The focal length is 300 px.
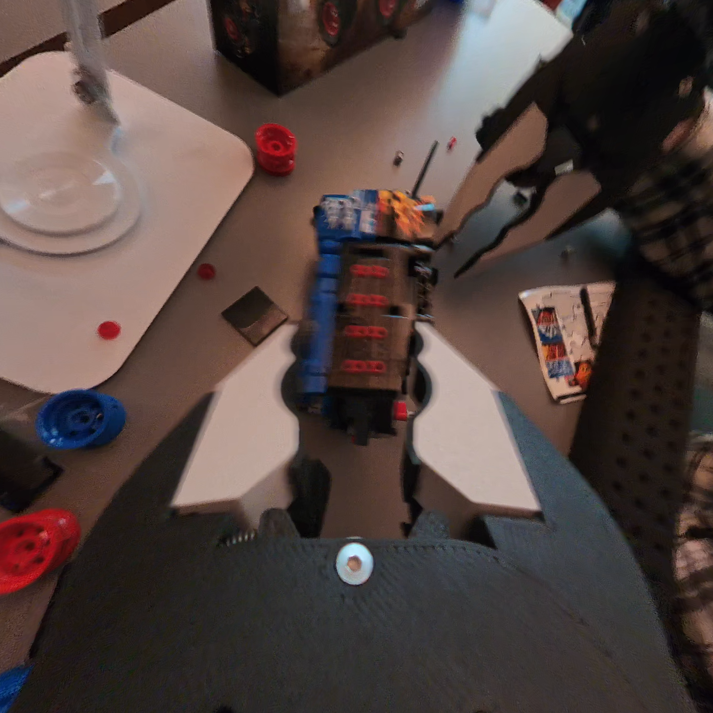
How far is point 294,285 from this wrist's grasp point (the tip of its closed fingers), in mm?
96

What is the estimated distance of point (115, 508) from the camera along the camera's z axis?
61mm

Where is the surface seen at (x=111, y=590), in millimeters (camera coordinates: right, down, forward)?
(-41, 39, 50)

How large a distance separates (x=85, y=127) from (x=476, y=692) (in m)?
0.33

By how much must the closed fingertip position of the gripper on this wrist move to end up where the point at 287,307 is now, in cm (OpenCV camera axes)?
(-5.1, -2.1, 6.8)

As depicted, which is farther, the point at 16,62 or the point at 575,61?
the point at 16,62

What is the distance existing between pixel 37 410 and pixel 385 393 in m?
0.19

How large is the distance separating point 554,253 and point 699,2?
197 millimetres

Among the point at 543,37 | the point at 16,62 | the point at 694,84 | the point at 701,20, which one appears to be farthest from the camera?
the point at 543,37

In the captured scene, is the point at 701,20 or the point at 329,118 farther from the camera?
the point at 329,118

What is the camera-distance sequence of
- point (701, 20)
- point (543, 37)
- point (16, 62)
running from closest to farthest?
point (701, 20) < point (16, 62) < point (543, 37)

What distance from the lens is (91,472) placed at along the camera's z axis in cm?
16.5

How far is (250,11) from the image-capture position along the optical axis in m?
0.22

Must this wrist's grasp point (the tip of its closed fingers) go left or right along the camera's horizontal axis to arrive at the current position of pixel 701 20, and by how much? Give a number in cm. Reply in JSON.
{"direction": "right", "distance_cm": 15.6}

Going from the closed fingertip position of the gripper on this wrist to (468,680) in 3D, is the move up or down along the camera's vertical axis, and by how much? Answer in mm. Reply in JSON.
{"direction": "down", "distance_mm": 57}

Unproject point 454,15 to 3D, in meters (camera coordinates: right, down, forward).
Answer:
(0.122, -0.426, 0.373)

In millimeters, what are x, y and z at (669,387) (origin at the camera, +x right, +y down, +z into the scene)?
(285, 28, 272)

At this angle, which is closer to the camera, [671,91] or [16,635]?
[16,635]

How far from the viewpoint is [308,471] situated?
7.62 inches

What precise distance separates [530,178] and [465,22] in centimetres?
32.6

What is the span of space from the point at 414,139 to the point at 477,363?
23.3 cm

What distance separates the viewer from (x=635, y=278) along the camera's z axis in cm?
30.6

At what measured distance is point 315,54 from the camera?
26.5 centimetres

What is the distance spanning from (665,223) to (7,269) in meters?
0.50

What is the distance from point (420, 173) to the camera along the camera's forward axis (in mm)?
287

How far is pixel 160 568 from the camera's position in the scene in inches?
2.05

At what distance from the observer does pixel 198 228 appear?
21.5 centimetres
